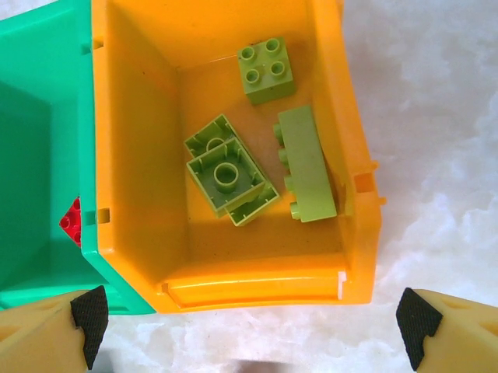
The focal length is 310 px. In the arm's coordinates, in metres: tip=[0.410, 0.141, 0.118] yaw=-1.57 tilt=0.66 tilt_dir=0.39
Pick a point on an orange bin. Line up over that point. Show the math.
Orange bin: pixel (234, 288)
Going straight down, the gripper lands at: (285, 278)
Offset right in the image ≈ -0.027 m
Offset up in the image ≈ -0.006 m
Image right, in the arm's axes = (cos(yaw), sin(yaw)) = (cos(-1.57), sin(-1.57)) = (0.001, -1.000)
Image up, in the arm's axes = (-sin(yaw), cos(yaw)) = (1.000, 0.001)
Move = offset right × image right + offset up × image up = -0.027 × (0.001, -1.000) + (-0.006) × (1.000, 0.001) = (-0.006, 0.027) m
Goal = tip + move = (0.410, 0.141) + (-0.006, 0.027) = (0.404, 0.168) m
Distance to move = √((-0.006)² + 0.027²) = 0.028 m
Lined up already (within 0.02 m)? 0.028 ≥ 0.02, so no
